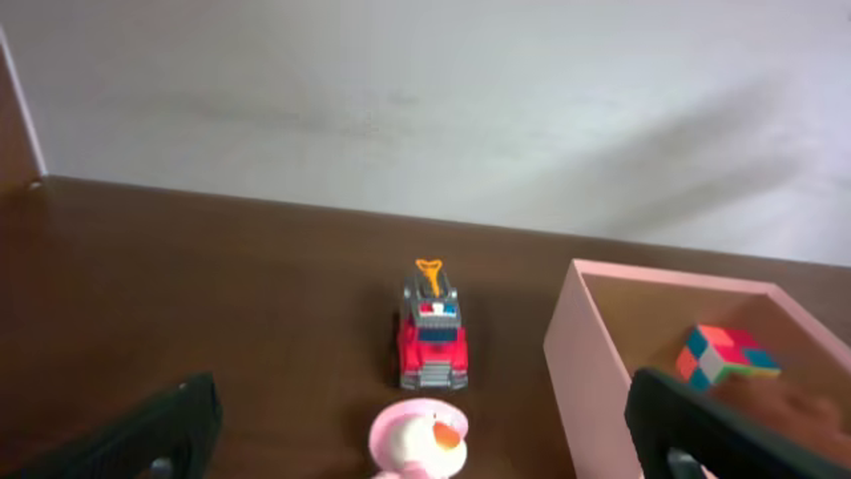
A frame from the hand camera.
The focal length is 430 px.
<question>Is the tool center point of the end effector to the left of the multicolour cube at pixel (x=722, y=351)? True or false?</question>
<answer>true</answer>
<question>For the toy truck, the stationary target, which direction must the multicolour cube at pixel (x=722, y=351) be moved horizontally in the image?</question>
<answer>left</answer>
<question>Would the fingertips overshoot the level of the multicolour cube at pixel (x=722, y=351) were the gripper moved 40 centimetres forward along its axis? True or false?</question>
<answer>true</answer>
